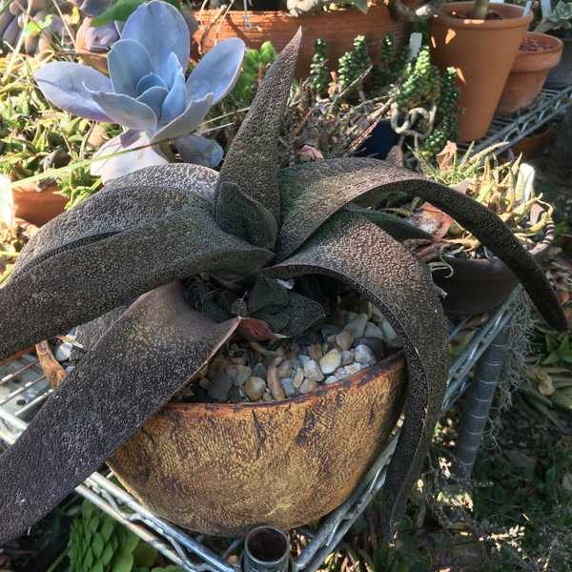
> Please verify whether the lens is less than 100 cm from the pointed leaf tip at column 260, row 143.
Yes
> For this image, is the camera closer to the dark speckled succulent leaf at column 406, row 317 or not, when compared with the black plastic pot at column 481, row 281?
Yes
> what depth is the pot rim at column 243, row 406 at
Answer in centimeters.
49.7 cm
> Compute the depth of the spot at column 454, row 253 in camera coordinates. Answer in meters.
0.742 m
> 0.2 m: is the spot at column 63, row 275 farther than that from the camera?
Yes
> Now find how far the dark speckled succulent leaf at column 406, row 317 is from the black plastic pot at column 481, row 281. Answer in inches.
10.8 in
